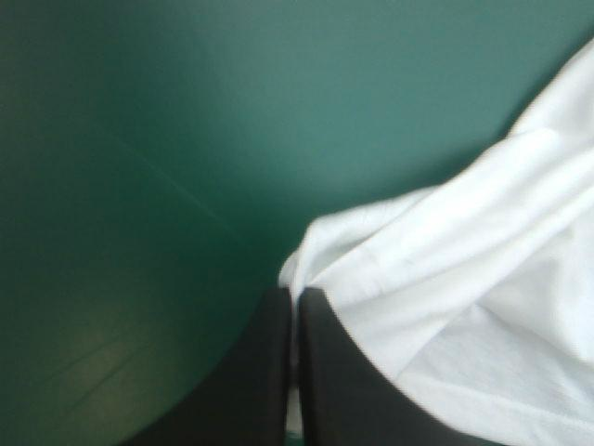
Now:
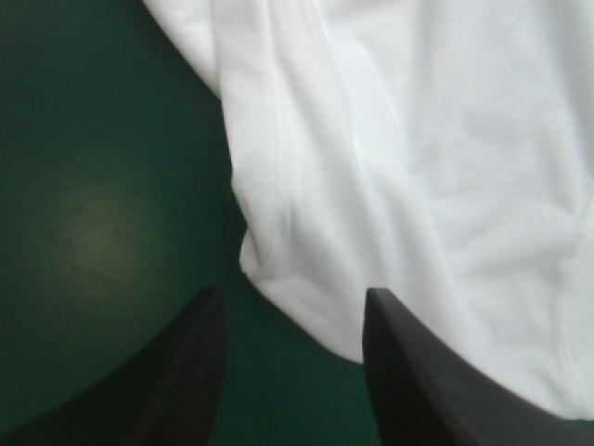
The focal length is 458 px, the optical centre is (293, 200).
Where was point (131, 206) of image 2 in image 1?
out of view
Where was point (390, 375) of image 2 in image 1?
on the gripper
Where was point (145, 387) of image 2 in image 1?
on the gripper
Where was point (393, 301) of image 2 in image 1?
on the gripper
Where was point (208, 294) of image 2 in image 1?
on the gripper
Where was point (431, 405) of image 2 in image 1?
on the gripper
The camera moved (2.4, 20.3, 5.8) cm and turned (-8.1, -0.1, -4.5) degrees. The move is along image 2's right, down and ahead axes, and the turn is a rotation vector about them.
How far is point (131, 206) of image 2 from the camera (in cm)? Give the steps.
Match in image 1: out of view, so can't triangulate
Depth by eye ~ 20.6 cm
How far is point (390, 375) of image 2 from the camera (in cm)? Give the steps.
Match in image 1: it moves with the camera, so can't triangulate
Depth by eye ~ 9.4 cm
